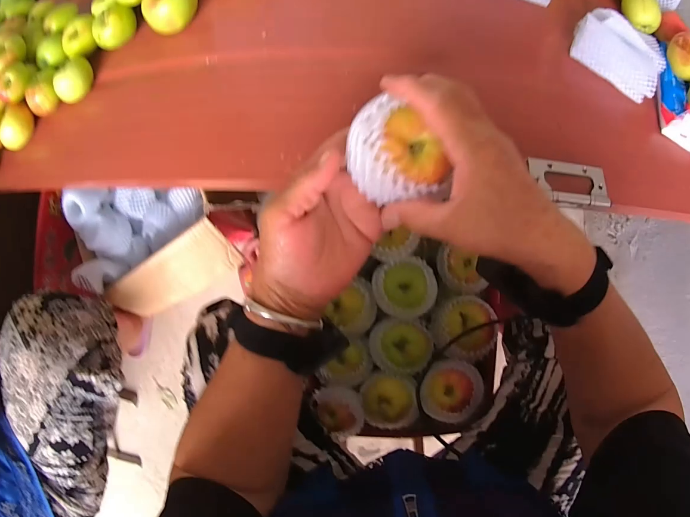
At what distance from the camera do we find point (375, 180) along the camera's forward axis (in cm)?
22.4

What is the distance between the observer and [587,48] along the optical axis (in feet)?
1.006

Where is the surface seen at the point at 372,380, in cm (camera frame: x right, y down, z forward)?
(3.5, 16.2, 47.0)

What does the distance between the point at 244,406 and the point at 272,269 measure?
0.105 metres

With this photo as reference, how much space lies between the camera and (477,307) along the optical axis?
0.459 m

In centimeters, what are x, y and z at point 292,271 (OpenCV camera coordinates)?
(-3.3, 0.8, 23.4)

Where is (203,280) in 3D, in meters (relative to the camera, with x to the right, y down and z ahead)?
(-0.258, 0.043, 0.636)

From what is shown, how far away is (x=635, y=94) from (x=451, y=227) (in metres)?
0.371

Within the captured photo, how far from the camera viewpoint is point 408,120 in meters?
0.215

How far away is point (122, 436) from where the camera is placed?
2.478ft

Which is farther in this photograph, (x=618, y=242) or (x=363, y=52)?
(x=618, y=242)

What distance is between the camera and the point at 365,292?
0.477m

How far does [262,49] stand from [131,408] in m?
0.849

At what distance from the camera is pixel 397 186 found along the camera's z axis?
22.2cm

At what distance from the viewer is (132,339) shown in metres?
0.710

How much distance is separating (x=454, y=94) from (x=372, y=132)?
0.057 m

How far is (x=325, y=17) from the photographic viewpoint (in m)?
0.390

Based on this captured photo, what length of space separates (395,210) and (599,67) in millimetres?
353

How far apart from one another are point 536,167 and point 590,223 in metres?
0.528
